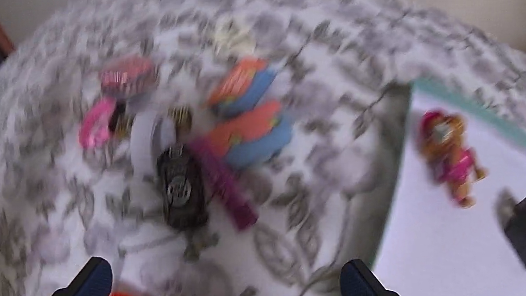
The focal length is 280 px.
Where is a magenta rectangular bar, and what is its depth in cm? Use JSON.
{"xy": [224, 182], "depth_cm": 20.3}
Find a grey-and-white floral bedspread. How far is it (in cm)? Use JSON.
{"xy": [40, 212], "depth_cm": 25.8}
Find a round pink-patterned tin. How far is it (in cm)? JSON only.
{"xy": [128, 75], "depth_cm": 26.3}
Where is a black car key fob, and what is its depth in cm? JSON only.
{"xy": [182, 188], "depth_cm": 20.1}
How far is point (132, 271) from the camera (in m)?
0.208
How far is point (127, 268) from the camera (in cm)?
20.9
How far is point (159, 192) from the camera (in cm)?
23.6
